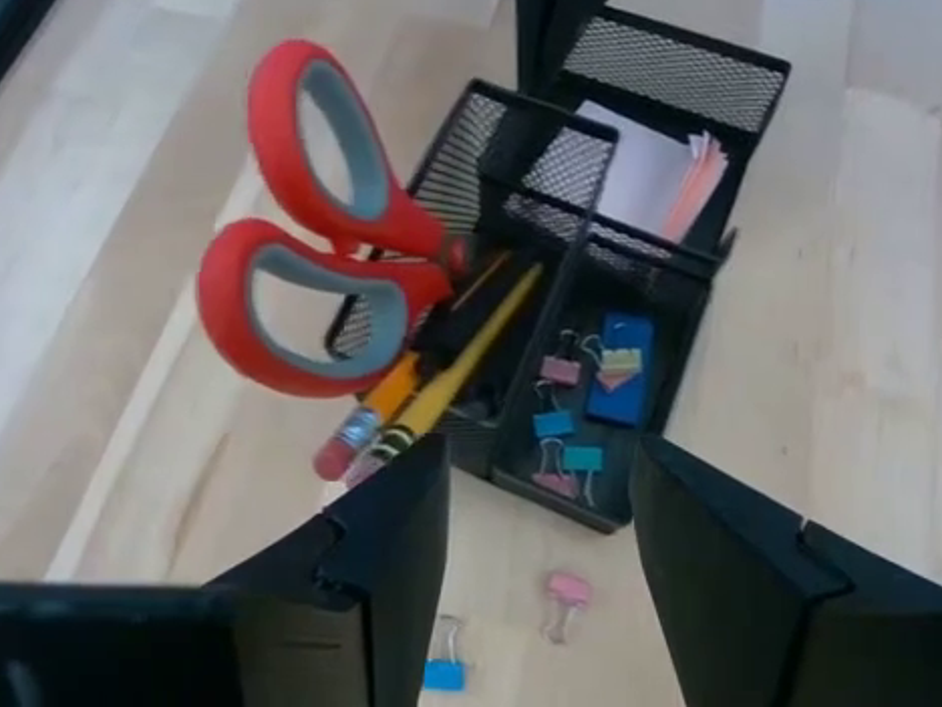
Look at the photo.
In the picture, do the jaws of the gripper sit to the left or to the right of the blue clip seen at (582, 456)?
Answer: Left.
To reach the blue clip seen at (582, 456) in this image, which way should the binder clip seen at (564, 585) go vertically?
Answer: Up.
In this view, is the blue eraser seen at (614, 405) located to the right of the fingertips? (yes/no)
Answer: Yes.
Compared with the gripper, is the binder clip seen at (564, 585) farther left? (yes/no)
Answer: No.
